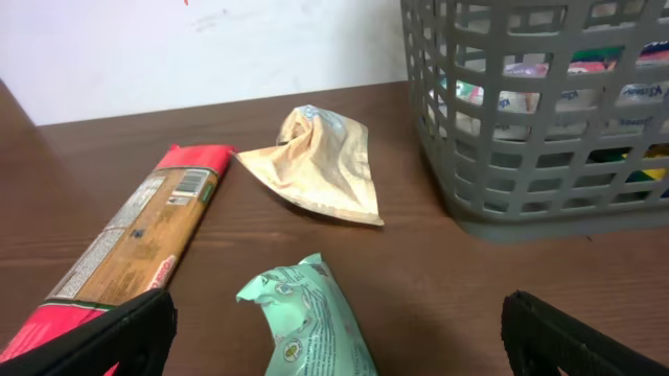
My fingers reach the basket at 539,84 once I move 11.6cm to the right, 4.1cm up and 12.8cm forward.
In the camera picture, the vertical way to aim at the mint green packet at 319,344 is down.
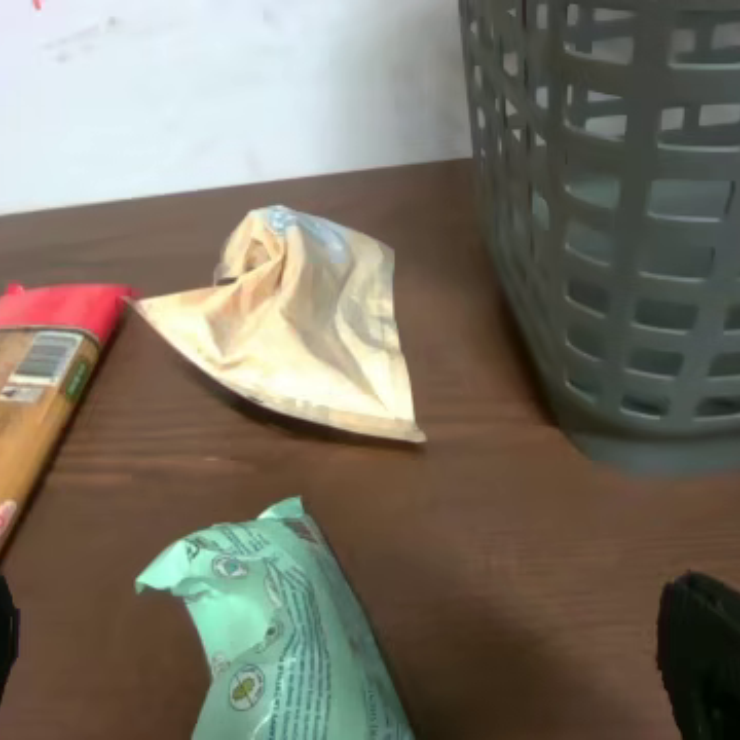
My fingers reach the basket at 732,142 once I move 11.7cm to the right, 4.7cm up and 13.3cm forward.
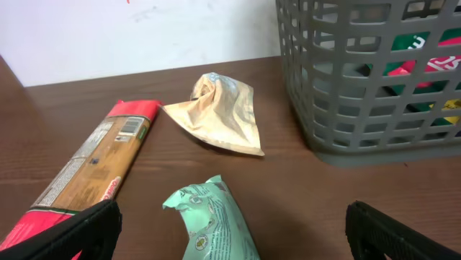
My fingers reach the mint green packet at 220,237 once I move 1.0cm to the left, 9.6cm down and 6.7cm forward.
